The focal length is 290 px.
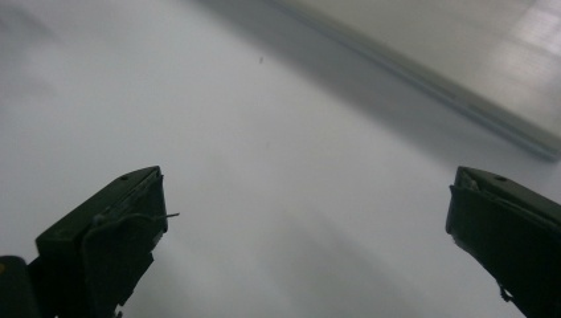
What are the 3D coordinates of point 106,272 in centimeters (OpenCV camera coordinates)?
(-3.8, 2.5, 6.2)

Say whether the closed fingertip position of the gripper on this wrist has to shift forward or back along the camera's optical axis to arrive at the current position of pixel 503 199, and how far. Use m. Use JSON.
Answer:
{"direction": "back", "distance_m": 0.041}

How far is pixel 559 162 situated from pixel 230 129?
0.614 ft

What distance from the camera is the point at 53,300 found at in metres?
0.057

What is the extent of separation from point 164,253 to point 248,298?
4.5cm

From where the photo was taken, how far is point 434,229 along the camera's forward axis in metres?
0.140

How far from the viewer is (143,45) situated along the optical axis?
214mm

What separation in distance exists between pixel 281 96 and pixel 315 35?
0.068 metres

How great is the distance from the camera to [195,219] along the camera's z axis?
5.65 inches

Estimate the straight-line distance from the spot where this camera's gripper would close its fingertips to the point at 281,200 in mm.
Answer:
39

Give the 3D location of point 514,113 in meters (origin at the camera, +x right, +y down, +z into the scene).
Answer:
(0.132, -0.026, 0.160)

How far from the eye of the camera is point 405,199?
149mm

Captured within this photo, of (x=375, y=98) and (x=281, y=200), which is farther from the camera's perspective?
(x=375, y=98)

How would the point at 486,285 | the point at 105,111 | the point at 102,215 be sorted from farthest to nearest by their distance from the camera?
the point at 105,111 > the point at 486,285 > the point at 102,215

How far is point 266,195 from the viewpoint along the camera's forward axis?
150 mm

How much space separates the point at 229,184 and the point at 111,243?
0.090 m

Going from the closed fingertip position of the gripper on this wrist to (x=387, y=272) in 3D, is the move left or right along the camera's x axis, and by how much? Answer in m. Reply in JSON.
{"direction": "right", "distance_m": 0.040}

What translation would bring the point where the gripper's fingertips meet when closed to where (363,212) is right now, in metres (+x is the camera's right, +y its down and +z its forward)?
(0.033, 0.018, 0.033)

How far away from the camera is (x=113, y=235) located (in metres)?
0.065

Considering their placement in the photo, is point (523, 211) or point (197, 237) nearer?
point (523, 211)

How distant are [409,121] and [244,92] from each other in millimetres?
105

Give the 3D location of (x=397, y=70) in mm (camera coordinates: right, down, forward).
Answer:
(79, -60, 192)

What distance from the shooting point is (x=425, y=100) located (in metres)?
0.183

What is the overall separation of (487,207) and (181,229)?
12.4cm

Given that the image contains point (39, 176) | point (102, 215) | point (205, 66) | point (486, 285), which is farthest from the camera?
point (205, 66)

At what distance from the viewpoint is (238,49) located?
211 mm

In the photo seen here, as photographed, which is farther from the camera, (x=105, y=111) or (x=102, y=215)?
(x=105, y=111)
